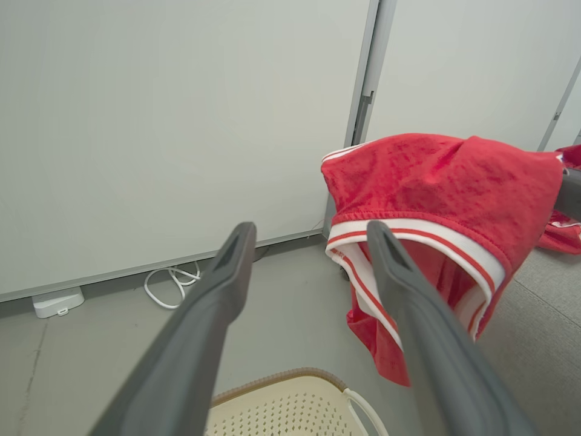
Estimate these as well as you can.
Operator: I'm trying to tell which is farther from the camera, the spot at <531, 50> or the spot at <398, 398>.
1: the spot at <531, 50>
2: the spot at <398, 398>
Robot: 1: the spot at <531, 50>
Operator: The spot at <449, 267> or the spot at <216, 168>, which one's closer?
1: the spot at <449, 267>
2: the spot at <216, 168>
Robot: 1: the spot at <449, 267>
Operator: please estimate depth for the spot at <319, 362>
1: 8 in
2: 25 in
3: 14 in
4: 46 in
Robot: 2: 25 in
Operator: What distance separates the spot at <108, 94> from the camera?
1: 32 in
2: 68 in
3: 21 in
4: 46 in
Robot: 3: 21 in
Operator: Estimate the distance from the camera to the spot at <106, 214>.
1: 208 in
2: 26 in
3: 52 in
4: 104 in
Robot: 2: 26 in
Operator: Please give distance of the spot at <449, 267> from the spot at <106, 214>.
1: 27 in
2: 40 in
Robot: 1: 27 in
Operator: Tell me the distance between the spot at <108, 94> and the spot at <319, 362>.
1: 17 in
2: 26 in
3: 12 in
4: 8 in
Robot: 2: 26 in
